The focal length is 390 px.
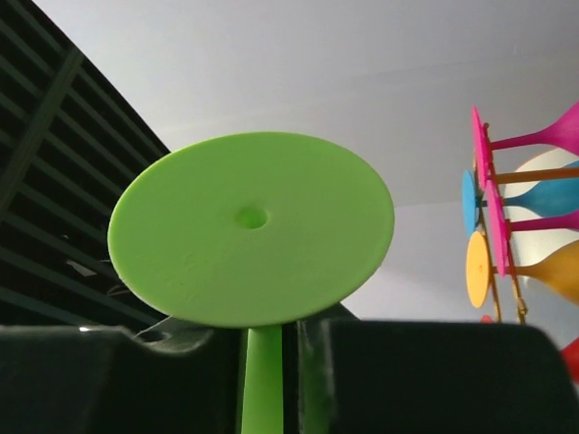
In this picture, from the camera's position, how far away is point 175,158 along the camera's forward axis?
0.391 ft

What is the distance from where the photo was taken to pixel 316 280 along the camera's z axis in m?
0.087

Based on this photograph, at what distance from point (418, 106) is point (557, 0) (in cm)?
25.6

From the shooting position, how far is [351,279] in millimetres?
88

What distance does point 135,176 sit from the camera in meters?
2.285

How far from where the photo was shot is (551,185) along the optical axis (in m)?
0.376

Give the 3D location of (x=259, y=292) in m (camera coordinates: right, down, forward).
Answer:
(-0.007, 0.017, 0.085)

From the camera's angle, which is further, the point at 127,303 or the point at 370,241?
the point at 127,303

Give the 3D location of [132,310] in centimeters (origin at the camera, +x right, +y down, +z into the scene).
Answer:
(-89.6, 53.2, 219.2)

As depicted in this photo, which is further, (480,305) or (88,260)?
(88,260)

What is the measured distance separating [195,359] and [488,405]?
3.0cm

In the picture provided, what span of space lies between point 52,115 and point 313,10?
160.0cm

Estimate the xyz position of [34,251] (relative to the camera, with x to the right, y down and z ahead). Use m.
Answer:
(-1.121, 0.151, 1.688)

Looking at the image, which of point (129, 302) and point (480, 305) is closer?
point (480, 305)

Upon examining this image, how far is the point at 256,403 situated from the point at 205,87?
2.427 feet

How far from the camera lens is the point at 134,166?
7.634 ft

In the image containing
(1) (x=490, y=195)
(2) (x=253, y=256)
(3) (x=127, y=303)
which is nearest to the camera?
(2) (x=253, y=256)

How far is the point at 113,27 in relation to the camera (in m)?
0.655

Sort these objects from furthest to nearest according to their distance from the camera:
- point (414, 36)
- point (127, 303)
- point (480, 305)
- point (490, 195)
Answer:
1. point (127, 303)
2. point (414, 36)
3. point (480, 305)
4. point (490, 195)

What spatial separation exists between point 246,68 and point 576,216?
0.585 meters

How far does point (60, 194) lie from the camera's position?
1.817m

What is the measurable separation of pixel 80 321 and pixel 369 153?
5.514 feet

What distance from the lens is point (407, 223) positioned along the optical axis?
0.991m
